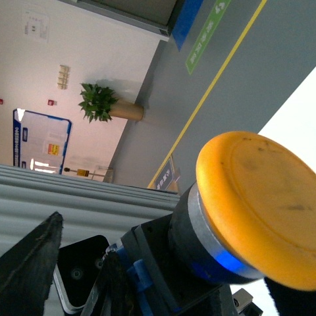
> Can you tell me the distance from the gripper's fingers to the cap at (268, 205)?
5.3 cm.
